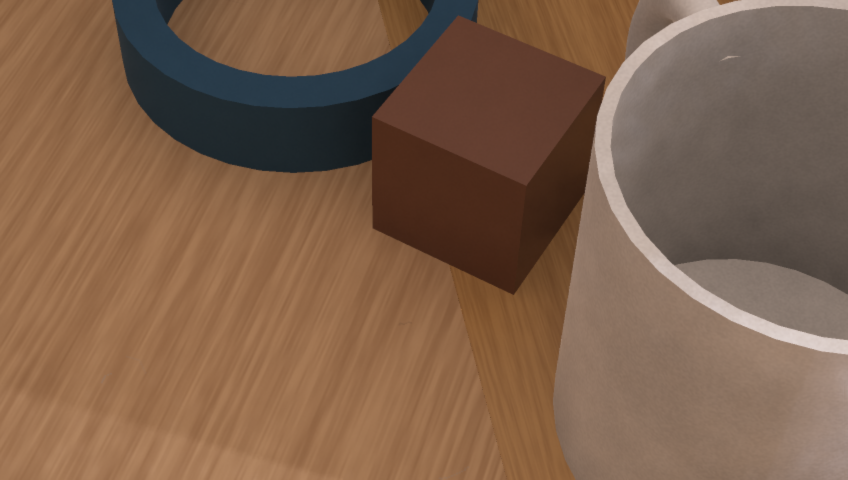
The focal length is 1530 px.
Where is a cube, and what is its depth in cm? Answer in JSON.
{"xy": [483, 152], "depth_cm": 34.7}
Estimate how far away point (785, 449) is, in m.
0.281
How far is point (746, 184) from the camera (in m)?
0.354
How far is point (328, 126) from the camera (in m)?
0.384
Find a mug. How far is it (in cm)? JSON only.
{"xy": [734, 222], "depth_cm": 36.5}
